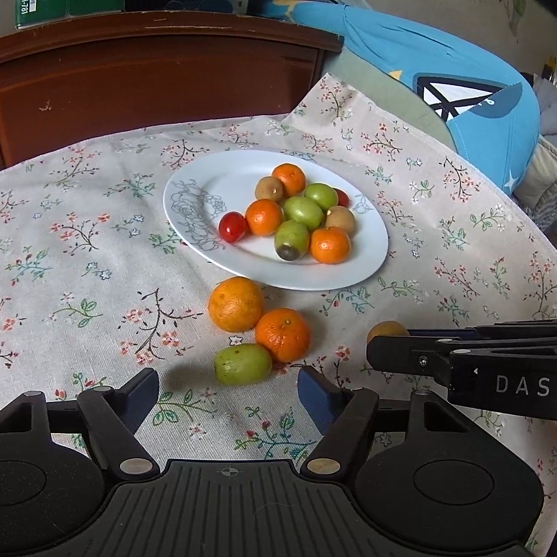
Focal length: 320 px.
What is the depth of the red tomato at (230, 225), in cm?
25.1
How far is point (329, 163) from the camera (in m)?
0.360
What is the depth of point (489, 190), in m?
0.254
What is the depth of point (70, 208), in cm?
26.2
